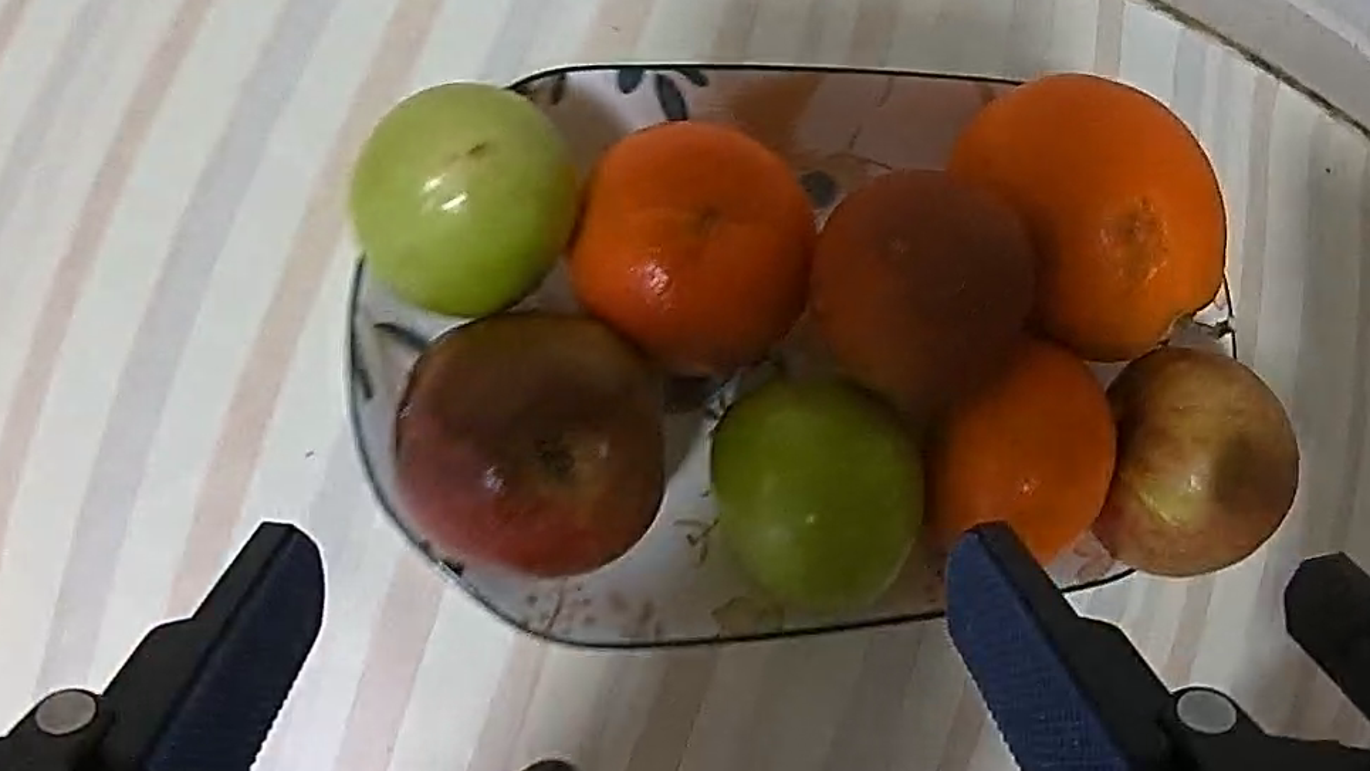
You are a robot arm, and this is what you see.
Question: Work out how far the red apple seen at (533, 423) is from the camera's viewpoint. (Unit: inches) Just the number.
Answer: 7.1

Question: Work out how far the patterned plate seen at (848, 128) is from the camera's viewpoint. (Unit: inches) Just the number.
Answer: 10.0

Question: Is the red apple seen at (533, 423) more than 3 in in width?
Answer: No.

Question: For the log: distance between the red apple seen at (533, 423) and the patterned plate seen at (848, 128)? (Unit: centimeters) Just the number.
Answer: 13.7

